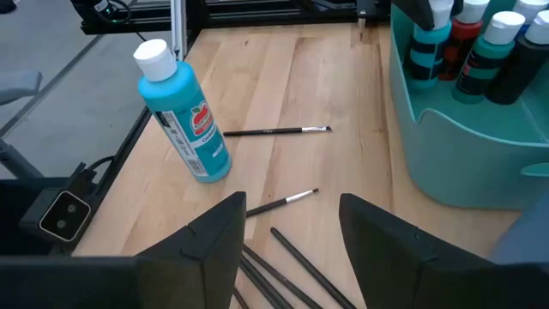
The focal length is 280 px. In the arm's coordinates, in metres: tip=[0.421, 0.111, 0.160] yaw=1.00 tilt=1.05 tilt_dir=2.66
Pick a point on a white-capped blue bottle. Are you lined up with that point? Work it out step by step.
White-capped blue bottle: pixel (170, 90)
Going straight down, the gripper lands at: (313, 300)
Offset right in the image ≈ -0.100 m
Offset up in the image ≈ 0.128 m
Image right, in the arm's axes = (cos(yaw), sin(yaw)) = (cos(1.00), sin(1.00)) = (0.540, 0.841)
Image up, in the arm's axes = (-sin(yaw), cos(yaw)) = (-0.841, 0.540)
Move = offset right × image right + offset up × image up = -0.100 × (0.540, 0.841) + 0.128 × (-0.841, 0.540) = (-0.162, -0.015) m
Goal = tip + move = (0.421, 0.111) + (-0.162, -0.015) = (0.259, 0.096) m
Distance to move = √((-0.162)² + (-0.015)²) = 0.163 m
Lined up (within 0.02 m)? 0.163 ≥ 0.02, so no
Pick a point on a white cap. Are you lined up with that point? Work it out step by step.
White cap: pixel (155, 59)
Going straight down, the gripper lands at: (313, 300)
Offset right in the image ≈ -0.103 m
Offset up in the image ≈ 0.136 m
Image right, in the arm's axes = (cos(yaw), sin(yaw)) = (cos(1.00), sin(1.00)) = (0.540, 0.841)
Image up, in the arm's axes = (-sin(yaw), cos(yaw)) = (-0.841, 0.540)
Move = offset right × image right + offset up × image up = -0.103 × (0.540, 0.841) + 0.136 × (-0.841, 0.540) = (-0.170, -0.013) m
Goal = tip + move = (0.421, 0.111) + (-0.170, -0.013) = (0.251, 0.098) m
Distance to move = √((-0.170)² + (-0.013)²) = 0.170 m
Lined up (within 0.02 m)? 0.170 ≥ 0.02, so no
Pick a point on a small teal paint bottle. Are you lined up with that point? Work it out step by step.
Small teal paint bottle: pixel (494, 44)
Going straight down, the gripper lands at: (313, 300)
Offset right in the image ≈ 0.208 m
Offset up in the image ≈ 0.217 m
Image right, in the arm's axes = (cos(yaw), sin(yaw)) = (cos(1.00), sin(1.00)) = (0.540, 0.841)
Image up, in the arm's axes = (-sin(yaw), cos(yaw)) = (-0.841, 0.540)
Move = offset right × image right + offset up × image up = 0.208 × (0.540, 0.841) + 0.217 × (-0.841, 0.540) = (-0.070, 0.292) m
Goal = tip + move = (0.421, 0.111) + (-0.070, 0.292) = (0.351, 0.403) m
Distance to move = √((-0.070)² + 0.292²) = 0.300 m
Lined up (within 0.02 m)? 0.300 ≥ 0.02, so no
